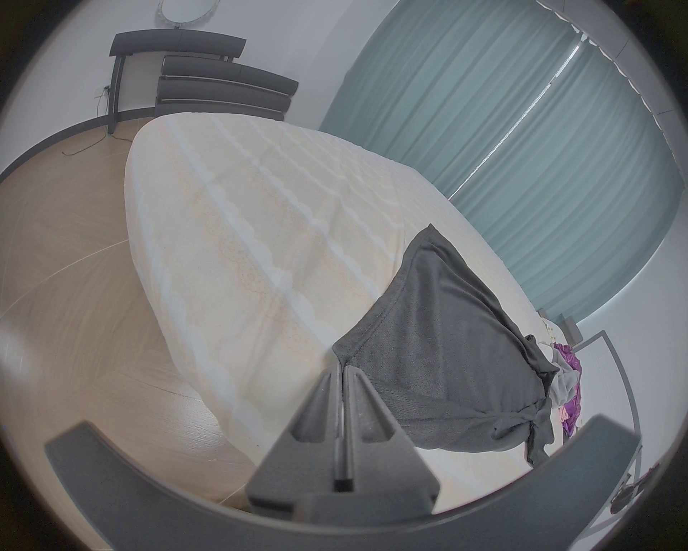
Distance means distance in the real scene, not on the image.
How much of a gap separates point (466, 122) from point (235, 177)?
1.788 m

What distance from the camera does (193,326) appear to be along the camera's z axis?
99mm

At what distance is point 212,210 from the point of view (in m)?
0.142

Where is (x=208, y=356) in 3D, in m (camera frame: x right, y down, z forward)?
(-0.085, 0.051, 0.095)

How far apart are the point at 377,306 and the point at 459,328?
14.0 cm

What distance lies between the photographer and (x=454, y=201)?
4.472 ft

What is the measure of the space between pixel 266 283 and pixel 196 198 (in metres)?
0.115

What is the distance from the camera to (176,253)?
112 millimetres

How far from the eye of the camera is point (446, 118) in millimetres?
1120

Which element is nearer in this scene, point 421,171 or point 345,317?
point 345,317

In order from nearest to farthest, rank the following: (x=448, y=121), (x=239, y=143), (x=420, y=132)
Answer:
(x=239, y=143)
(x=448, y=121)
(x=420, y=132)

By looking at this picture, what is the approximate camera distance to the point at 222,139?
0.212 m

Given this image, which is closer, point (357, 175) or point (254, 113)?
point (357, 175)

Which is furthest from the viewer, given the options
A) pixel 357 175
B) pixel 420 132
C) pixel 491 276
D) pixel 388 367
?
pixel 420 132

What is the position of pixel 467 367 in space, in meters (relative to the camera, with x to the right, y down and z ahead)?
(0.147, 0.110, 0.183)

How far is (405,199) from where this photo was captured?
1.476 feet

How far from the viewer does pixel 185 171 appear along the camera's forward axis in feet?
0.490

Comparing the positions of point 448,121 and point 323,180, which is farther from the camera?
point 448,121

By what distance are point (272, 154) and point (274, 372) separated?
30.2 centimetres

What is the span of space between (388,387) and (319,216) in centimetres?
18.6

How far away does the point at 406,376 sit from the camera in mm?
137

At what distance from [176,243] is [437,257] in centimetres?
35.2

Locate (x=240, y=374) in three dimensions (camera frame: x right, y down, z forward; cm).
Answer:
(-6.3, 6.0, 9.6)
